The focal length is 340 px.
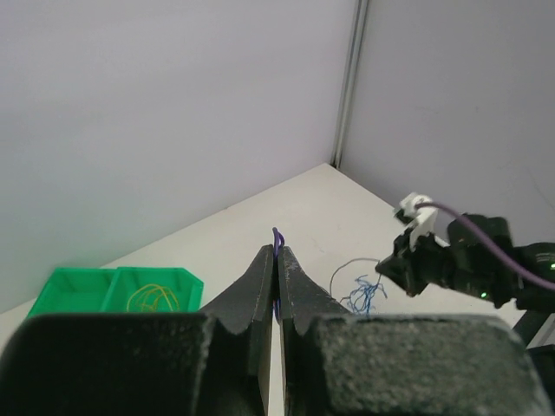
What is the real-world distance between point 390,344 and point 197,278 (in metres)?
0.737

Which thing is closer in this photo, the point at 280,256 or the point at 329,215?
the point at 280,256

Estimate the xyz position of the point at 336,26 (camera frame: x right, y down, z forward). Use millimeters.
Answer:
(145, -479, 864)

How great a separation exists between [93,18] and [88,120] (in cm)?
17.1

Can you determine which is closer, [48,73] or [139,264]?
[48,73]

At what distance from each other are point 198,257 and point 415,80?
2.305 feet

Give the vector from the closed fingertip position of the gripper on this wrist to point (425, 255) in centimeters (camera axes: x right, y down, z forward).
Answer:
(21.4, 4.4, 34.4)

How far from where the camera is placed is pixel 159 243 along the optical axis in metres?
0.873

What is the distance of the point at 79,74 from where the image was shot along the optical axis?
22.32 inches

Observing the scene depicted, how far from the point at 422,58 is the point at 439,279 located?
0.584 meters

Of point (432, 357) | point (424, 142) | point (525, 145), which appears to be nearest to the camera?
point (432, 357)

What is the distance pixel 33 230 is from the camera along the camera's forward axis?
26.10 inches

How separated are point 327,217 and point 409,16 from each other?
1.749 feet

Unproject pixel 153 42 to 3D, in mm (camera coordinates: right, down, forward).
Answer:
(-228, -310, 613)

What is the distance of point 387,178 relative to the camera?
1.049 metres

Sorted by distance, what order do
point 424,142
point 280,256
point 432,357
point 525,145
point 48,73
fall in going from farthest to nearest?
point 424,142 > point 525,145 > point 48,73 > point 280,256 > point 432,357

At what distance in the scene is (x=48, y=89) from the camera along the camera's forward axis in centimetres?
55.1

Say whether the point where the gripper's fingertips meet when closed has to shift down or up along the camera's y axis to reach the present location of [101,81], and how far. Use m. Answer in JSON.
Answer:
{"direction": "up", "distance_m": 0.251}

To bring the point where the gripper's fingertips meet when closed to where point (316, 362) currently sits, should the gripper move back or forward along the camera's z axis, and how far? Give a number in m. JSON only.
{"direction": "back", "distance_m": 0.116}

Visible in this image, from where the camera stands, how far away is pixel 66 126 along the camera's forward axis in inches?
23.52

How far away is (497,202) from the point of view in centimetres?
81.4

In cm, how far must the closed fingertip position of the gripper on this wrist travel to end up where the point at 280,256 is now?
2.0

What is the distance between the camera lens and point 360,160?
110.8cm

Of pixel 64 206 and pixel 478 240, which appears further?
pixel 64 206

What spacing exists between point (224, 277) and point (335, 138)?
0.607 meters

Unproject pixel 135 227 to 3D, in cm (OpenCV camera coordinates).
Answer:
(-34.6, 3.4, 81.8)

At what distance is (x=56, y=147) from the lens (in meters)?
0.608
